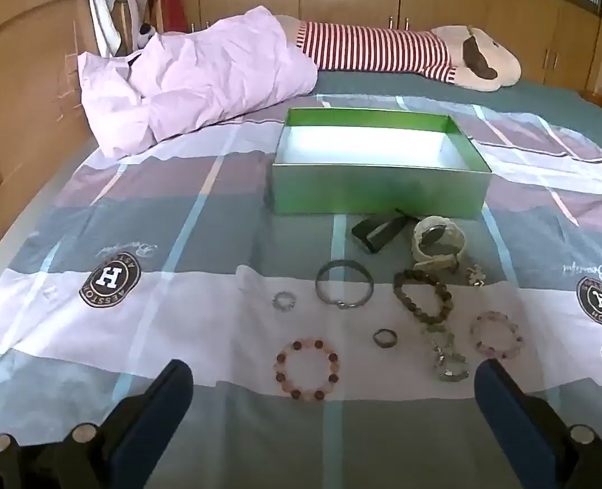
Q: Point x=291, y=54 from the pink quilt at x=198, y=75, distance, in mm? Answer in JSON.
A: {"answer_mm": 240}
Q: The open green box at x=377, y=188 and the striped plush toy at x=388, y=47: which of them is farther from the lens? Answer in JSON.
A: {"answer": "striped plush toy"}
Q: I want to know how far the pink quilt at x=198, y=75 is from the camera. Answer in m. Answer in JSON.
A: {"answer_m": 0.636}
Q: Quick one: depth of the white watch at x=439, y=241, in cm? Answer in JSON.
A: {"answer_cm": 39.2}
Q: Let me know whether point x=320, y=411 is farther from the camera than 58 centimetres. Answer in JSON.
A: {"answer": false}
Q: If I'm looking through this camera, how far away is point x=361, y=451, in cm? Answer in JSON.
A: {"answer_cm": 22.0}
